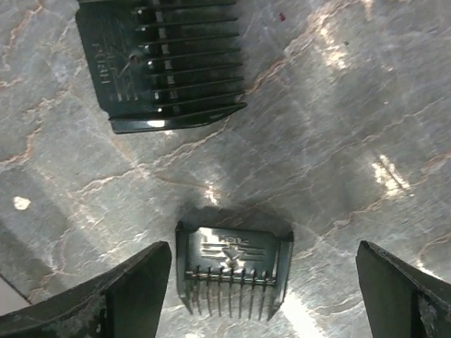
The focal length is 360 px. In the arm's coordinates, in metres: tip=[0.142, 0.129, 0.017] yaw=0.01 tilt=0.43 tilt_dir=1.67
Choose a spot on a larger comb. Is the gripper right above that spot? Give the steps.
Larger comb: pixel (160, 52)
Going straight down, the gripper lands at: (264, 247)
Error right in the image ≈ -0.032 m
Error up in the image ≈ 0.076 m
Image right, in the arm's axes = (cos(yaw), sin(yaw)) = (cos(0.01), sin(0.01)) = (1.000, 0.010)
Image up, in the arm's axes = (-sin(yaw), cos(yaw)) = (-0.010, 1.000)
Move = error right × image right + error up × image up = -0.032 × (1.000, 0.010) + 0.076 × (-0.010, 1.000) = (-0.033, 0.076) m
New position = tip + move = (0.142, 0.129) + (-0.033, 0.076) = (0.109, 0.205) m
Distance to move = √((-0.033)² + 0.076²) = 0.083 m
Lined up (within 0.02 m)? 0.083 ≥ 0.02, so no
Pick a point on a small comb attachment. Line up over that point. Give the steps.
Small comb attachment: pixel (234, 267)
Going straight down, the gripper lands at: (264, 247)
Error right in the image ≈ -0.013 m
Error up in the image ≈ -0.010 m
Image right, in the arm's axes = (cos(yaw), sin(yaw)) = (cos(0.01), sin(0.01)) = (1.000, 0.010)
Image up, in the arm's axes = (-sin(yaw), cos(yaw)) = (-0.010, 1.000)
Move = error right × image right + error up × image up = -0.013 × (1.000, 0.010) + (-0.010) × (-0.010, 1.000) = (-0.013, -0.010) m
New position = tip + move = (0.142, 0.129) + (-0.013, -0.010) = (0.129, 0.119) m
Distance to move = √((-0.013)² + (-0.010)²) = 0.016 m
Lined up to begin with (within 0.02 m)? 0.016 < 0.02, so yes
